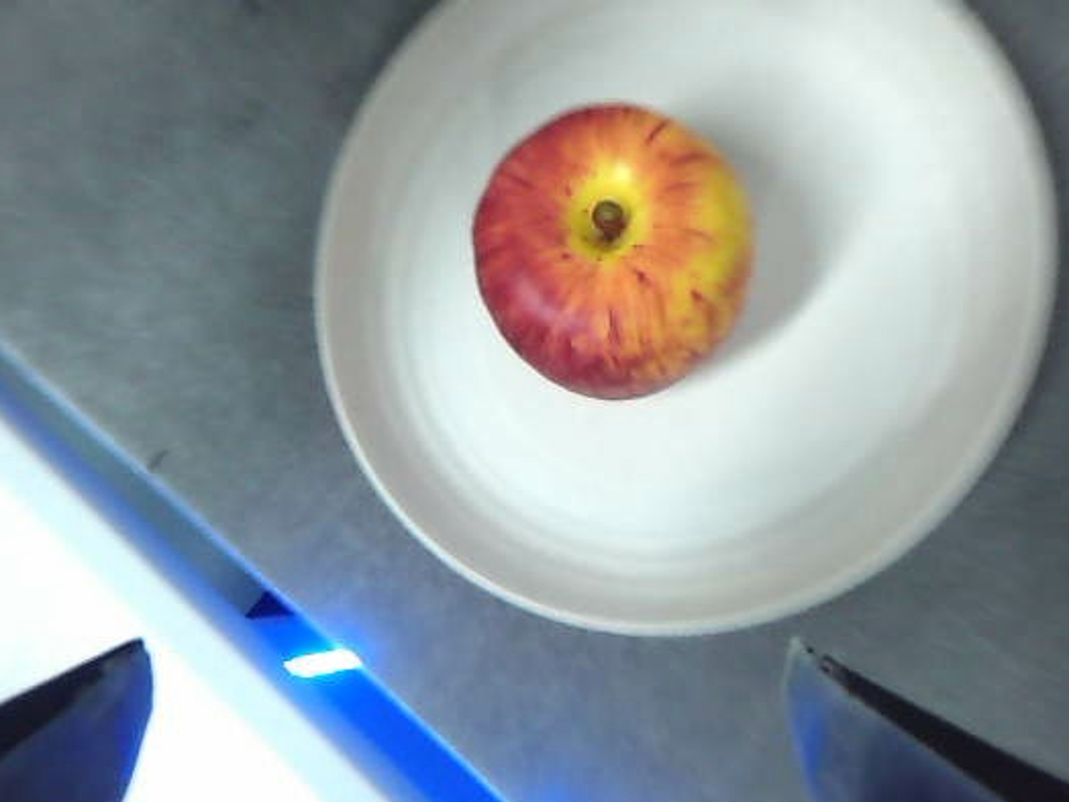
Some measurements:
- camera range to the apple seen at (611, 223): 21.6 centimetres
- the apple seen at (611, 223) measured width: 6.7 centimetres
